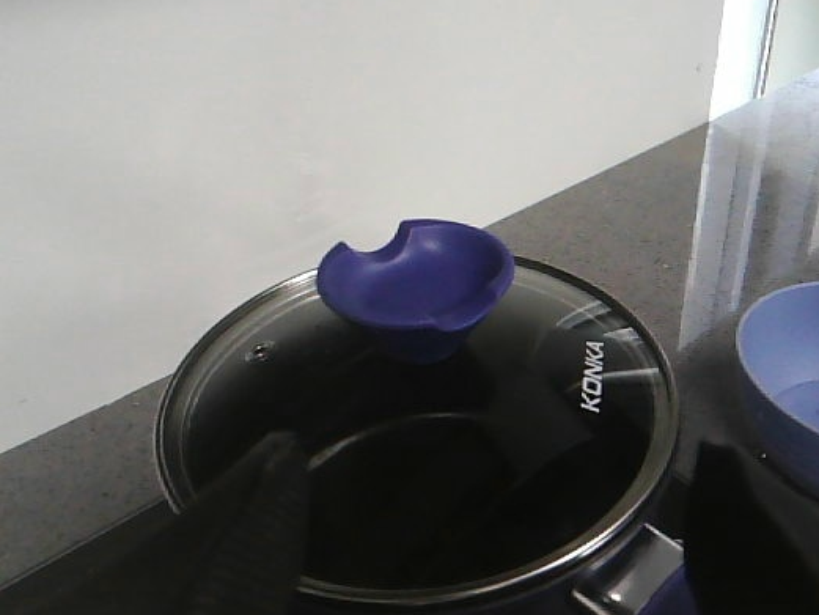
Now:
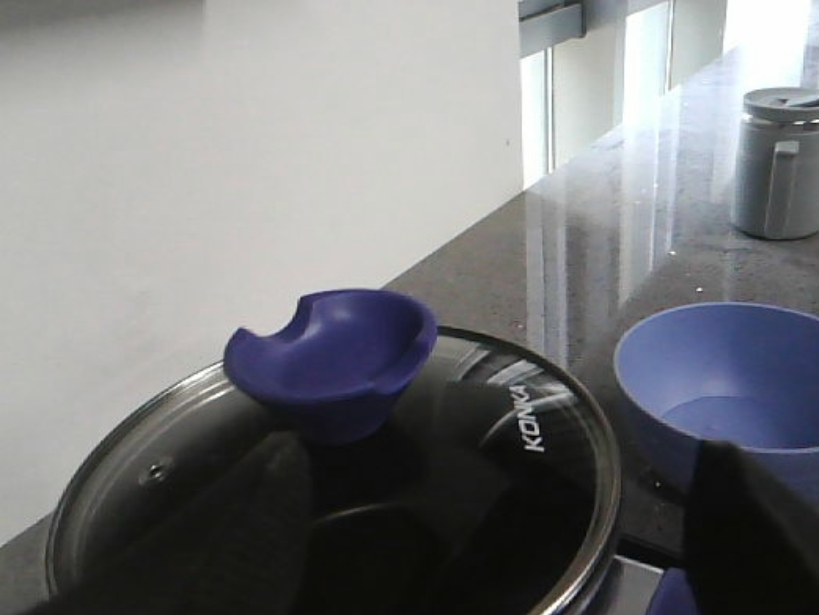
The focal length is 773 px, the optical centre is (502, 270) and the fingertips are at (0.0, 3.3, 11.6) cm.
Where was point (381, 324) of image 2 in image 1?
[465, 262]
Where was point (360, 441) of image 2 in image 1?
[432, 364]
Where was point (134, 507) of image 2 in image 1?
[241, 377]
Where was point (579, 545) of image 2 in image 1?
[610, 506]
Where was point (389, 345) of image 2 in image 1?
[466, 284]
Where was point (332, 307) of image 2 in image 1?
[424, 237]
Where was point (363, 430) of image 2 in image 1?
[433, 356]
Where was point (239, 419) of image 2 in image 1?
[333, 322]
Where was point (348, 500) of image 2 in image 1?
[408, 416]
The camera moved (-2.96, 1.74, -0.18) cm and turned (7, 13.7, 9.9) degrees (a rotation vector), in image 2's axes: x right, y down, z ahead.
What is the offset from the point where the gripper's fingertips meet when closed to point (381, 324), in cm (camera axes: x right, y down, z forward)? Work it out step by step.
In image 1: (465, 262)
Lens distortion: small
Without the rotation = (465, 262) rotated by (-7, -13.7, -9.9) degrees = (281, 382)
Shift in x = 281 − 381 = -100 px
Pixels from centre = 281 − 502 = -221 px
Depth = (focal length × move right − pixels from centre × move ahead) / shift = (773 × (-2.96) − (-221) × (-0.18)) / (-100) = (-2288.08 − 39.78) / (-100) = -2327.86 / (-100) = 23.3 cm
Right of the camera = (x − centre x) × depth / focal length = (381 − 502) × 23.3 / 773 = -3.6 cm
Down from the camera = (y − centre y) × depth / focal length = (324 − 270) × 23.3 / 773 = 1.6 cm
Offset = (right, down, depth) − fingertips = (-3.6, 1.6, 23.3) − (0.0, 3.3, 11.6) = (-3.6, -1.7, 11.7) cm
Would the fingertips close on that exact spot? no
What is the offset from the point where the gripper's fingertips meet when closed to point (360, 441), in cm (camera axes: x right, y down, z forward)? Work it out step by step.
In image 1: (432, 364)
Lens distortion: small
Without the rotation = (432, 364) rotated by (-7, -13.7, -9.9) degrees = (262, 497)
Shift in x = 262 − 360 = -98 px
Pixels from centre = 262 − 502 = -240 px
Depth = (focal length × move right − pixels from centre × move ahead) / shift = (773 × (-2.96) − (-240) × (-0.18)) / (-98) = (-2288.08 − 43.2) / (-98) = -2331.28 / (-98) = 23.8 cm
Right of the camera = (x − centre x) × depth / focal length = (360 − 502) × 23.8 / 773 = -4.4 cm
Down from the camera = (y − centre y) × depth / focal length = (441 − 270) × 23.8 / 773 = 5.3 cm
Offset = (right, down, depth) − fingertips = (-4.4, 5.3, 23.8) − (0.0, 3.3, 11.6) = (-4.4, 2.0, 12.2) cm
Would the fingertips close on that exact spot? no
